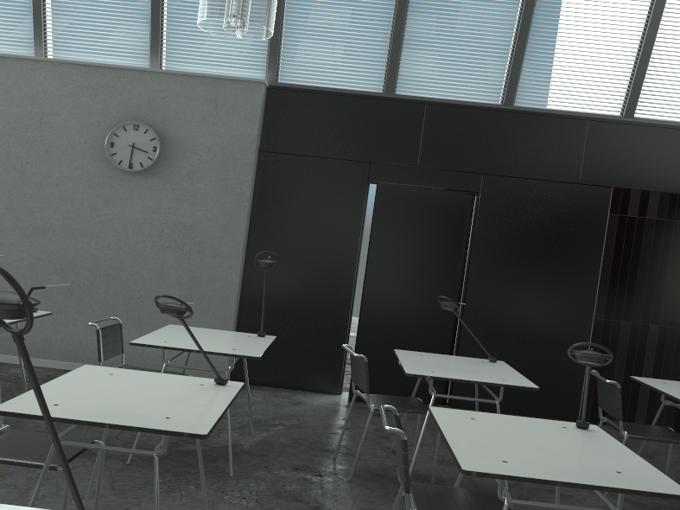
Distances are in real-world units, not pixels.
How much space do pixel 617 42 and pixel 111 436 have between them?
4.88m

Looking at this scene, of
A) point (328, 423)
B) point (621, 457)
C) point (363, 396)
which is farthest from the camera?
point (328, 423)

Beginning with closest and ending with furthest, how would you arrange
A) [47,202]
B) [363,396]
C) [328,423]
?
[363,396] → [328,423] → [47,202]

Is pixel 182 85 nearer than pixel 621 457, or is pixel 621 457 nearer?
pixel 621 457

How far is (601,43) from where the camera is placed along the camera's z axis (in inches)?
247

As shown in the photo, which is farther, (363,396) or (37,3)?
(37,3)

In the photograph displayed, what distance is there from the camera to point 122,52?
644 cm

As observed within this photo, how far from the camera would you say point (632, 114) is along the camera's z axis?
6415 millimetres

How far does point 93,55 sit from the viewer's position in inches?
253

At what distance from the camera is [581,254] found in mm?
6452

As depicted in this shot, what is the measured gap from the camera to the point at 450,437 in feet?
8.91

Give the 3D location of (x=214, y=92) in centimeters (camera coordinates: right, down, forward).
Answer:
(-102, -132, 624)

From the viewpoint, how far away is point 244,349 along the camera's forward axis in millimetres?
4185

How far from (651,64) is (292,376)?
3.90 meters

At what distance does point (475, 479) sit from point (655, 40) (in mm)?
3892

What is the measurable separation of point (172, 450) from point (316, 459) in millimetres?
849

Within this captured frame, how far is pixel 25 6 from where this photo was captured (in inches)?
250

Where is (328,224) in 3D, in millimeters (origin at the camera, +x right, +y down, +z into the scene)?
(-96, -257, 6451)

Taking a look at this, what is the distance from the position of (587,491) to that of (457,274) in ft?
7.74

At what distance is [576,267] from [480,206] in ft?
3.10

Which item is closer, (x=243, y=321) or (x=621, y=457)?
(x=621, y=457)

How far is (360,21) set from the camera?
6263 millimetres

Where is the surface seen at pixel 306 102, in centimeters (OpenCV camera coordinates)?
(-28, -128, 643)
